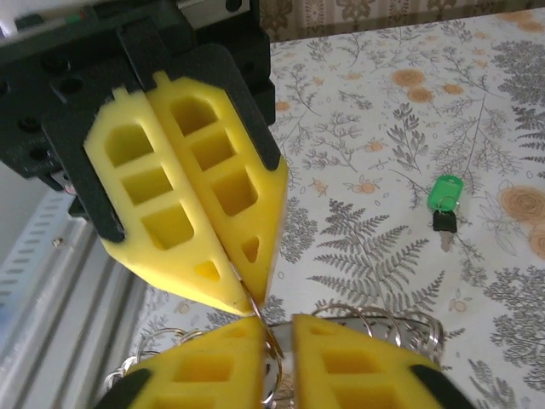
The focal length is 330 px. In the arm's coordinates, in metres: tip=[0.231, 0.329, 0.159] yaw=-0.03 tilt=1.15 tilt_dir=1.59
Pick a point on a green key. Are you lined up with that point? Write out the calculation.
Green key: pixel (447, 189)
Spot straight below the gripper: (279, 331)
Error right in the picture ≈ 0.136 m
Error up in the picture ≈ 0.162 m
Picture right, in the arm's axes = (cos(yaw), sin(yaw)) = (cos(-0.03), sin(-0.03)) = (1.000, -0.030)
Picture up, in the arm's axes = (-sin(yaw), cos(yaw)) = (0.030, 1.000)
Move = error right × picture right + error up × picture up = 0.136 × (1.000, -0.030) + 0.162 × (0.030, 1.000) = (0.141, 0.158) m
Target = tip + move = (0.231, 0.329) + (0.141, 0.158) = (0.372, 0.487) m
Distance to move = √(0.141² + 0.158²) = 0.212 m
Lined up (within 0.02 m)? 0.212 ≥ 0.02, so no
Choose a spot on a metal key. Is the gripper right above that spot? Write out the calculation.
Metal key: pixel (444, 223)
Spot straight below the gripper: (279, 331)
Error right in the picture ≈ 0.124 m
Error up in the picture ≈ 0.130 m
Picture right, in the arm's axes = (cos(yaw), sin(yaw)) = (cos(-0.03), sin(-0.03)) = (1.000, -0.030)
Picture up, in the arm's axes = (-sin(yaw), cos(yaw)) = (0.030, 1.000)
Move = error right × picture right + error up × picture up = 0.124 × (1.000, -0.030) + 0.130 × (0.030, 1.000) = (0.128, 0.126) m
Target = tip + move = (0.231, 0.329) + (0.128, 0.126) = (0.359, 0.455) m
Distance to move = √(0.128² + 0.126²) = 0.180 m
Lined up (within 0.02 m)? 0.180 ≥ 0.02, so no
